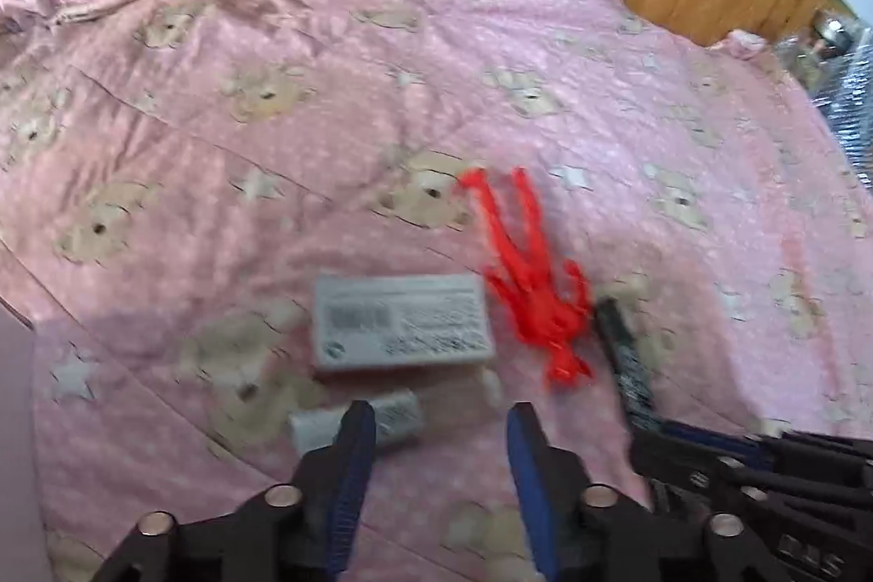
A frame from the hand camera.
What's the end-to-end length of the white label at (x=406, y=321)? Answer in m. 0.067 m
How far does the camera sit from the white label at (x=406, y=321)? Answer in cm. 16.5 cm
